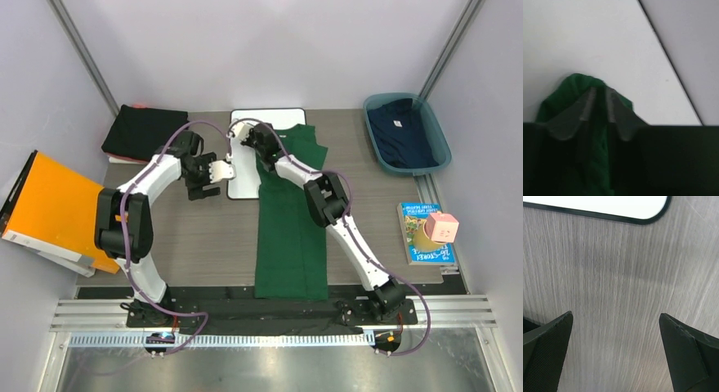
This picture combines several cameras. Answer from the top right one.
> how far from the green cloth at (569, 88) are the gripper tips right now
2.2 cm
